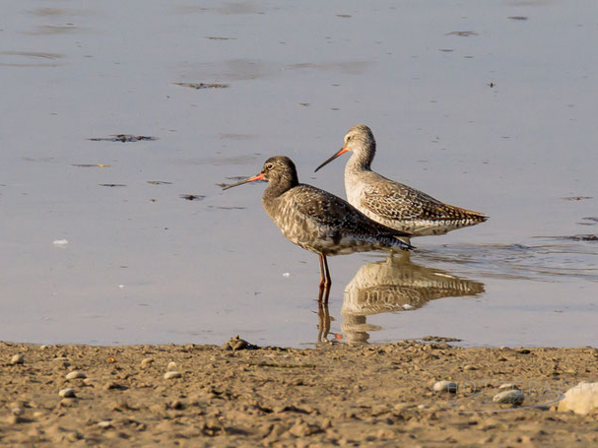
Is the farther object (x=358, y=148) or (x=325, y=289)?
(x=358, y=148)

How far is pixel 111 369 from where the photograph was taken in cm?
1384

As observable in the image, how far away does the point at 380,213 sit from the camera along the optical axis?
2467cm

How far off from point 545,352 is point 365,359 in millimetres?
1526

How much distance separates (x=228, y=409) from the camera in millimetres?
12133

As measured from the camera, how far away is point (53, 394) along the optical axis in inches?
497

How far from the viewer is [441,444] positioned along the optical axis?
11.1 m

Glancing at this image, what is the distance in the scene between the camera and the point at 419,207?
2403 centimetres

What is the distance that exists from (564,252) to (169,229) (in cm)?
369

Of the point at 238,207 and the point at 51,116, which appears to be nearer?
the point at 238,207

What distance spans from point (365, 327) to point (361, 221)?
3.90 m

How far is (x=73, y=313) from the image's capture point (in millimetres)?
17453

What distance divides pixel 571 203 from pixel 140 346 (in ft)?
32.8

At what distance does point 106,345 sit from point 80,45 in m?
21.1

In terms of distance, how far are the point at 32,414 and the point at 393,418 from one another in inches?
71.2

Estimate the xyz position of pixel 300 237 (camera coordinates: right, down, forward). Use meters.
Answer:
(0.02, 0.12, 20.78)

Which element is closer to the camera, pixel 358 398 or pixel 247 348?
pixel 358 398

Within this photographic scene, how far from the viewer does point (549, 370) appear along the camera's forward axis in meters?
14.3

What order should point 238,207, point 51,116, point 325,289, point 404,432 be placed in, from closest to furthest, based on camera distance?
point 404,432, point 325,289, point 238,207, point 51,116

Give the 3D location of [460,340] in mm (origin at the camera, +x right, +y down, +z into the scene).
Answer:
(1162, 836, 17016)

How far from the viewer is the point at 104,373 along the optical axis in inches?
535

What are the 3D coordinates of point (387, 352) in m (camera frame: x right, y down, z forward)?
(0.57, 0.83, 15.24)

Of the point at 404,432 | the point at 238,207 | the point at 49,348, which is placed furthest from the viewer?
the point at 238,207
